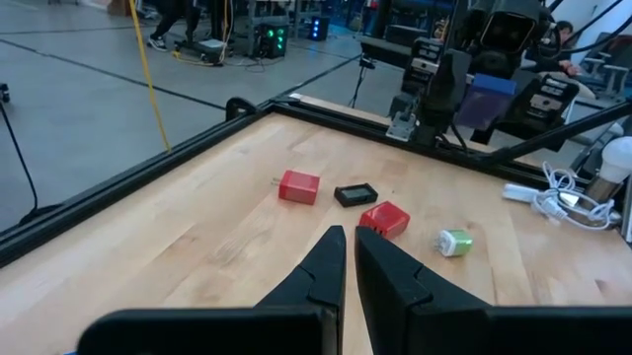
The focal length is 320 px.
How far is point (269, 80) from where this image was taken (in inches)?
153.98

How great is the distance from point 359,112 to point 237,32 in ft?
14.413

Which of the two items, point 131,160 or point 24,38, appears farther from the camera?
point 24,38

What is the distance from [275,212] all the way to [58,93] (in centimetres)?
321.3

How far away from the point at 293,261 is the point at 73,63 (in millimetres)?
4197

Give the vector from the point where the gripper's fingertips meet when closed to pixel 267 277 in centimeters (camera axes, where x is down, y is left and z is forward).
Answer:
(9.0, 6.8, 24.9)

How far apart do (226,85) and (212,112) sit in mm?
822

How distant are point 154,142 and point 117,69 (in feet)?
5.888

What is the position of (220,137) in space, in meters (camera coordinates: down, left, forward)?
(-0.083, 0.188, 0.615)

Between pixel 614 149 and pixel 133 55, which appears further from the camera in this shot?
pixel 133 55

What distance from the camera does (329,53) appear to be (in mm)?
5250

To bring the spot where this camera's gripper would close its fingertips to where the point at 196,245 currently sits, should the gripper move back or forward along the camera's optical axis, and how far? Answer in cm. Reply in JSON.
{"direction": "forward", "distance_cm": 27.3}

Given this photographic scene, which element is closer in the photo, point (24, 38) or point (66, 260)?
point (66, 260)

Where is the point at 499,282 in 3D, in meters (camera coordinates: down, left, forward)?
(0.130, -0.230, 0.405)

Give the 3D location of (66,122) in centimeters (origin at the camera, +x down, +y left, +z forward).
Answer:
(-42.2, 182.9, 230.1)

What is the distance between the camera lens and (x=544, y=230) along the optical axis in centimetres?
52.3

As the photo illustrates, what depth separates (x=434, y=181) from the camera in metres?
0.610

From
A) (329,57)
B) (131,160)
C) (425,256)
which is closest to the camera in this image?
(425,256)

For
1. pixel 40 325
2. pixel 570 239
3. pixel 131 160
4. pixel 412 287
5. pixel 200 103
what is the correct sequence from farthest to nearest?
1. pixel 200 103
2. pixel 131 160
3. pixel 570 239
4. pixel 40 325
5. pixel 412 287

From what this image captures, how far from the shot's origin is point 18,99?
248.4 centimetres

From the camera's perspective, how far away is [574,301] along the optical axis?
1.299 ft

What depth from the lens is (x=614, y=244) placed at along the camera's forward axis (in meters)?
0.519

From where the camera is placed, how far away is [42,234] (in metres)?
0.348

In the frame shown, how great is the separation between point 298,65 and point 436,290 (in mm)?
4970

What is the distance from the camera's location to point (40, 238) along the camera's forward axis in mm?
346

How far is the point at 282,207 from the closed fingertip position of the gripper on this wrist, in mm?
367

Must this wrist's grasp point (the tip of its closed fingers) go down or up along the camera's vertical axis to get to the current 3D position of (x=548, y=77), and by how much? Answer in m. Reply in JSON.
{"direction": "up", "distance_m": 0.133}
